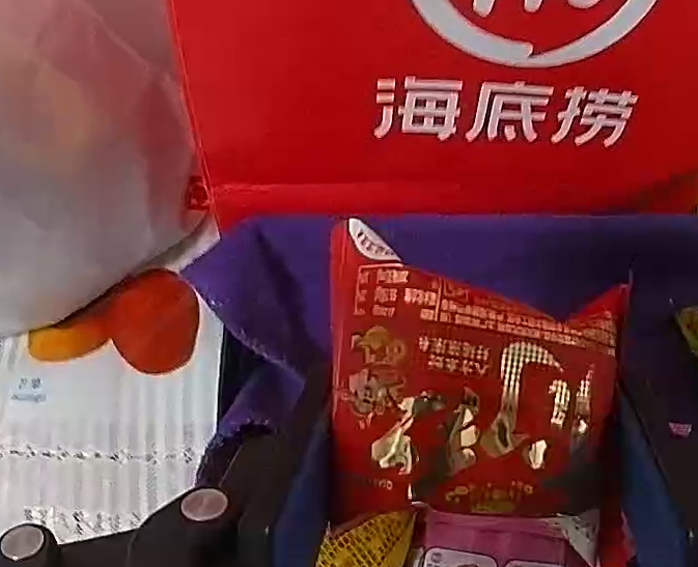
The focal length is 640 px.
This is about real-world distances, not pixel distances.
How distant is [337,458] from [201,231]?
213 millimetres

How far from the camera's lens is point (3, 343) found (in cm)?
26.1

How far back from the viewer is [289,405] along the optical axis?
0.224m

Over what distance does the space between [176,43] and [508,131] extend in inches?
4.79

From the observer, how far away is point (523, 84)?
0.671ft

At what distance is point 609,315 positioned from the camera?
0.347ft

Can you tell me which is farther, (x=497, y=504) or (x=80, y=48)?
(x=80, y=48)

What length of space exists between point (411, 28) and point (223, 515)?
156 millimetres

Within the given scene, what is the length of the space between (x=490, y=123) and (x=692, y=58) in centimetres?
7.8

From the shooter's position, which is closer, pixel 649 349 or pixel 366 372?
pixel 366 372

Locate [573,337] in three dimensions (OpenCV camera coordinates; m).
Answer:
(0.036, 0.009, 0.099)

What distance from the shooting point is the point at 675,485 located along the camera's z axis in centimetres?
7.5

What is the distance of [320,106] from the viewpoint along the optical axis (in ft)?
0.700

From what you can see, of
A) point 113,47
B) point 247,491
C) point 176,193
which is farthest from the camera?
point 176,193

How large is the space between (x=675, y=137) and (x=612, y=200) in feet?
0.136

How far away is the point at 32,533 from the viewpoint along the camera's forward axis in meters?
0.078

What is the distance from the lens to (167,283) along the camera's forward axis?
0.922ft

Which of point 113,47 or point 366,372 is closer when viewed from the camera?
point 366,372

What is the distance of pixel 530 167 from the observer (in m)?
0.238

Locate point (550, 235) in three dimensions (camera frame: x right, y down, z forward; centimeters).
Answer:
(8.4, -1.9, 25.7)

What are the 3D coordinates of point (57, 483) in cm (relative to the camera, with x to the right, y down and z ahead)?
(-12.0, 8.1, 22.9)

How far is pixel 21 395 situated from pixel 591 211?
10.29 inches

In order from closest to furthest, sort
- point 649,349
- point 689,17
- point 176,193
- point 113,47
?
point 689,17
point 113,47
point 649,349
point 176,193
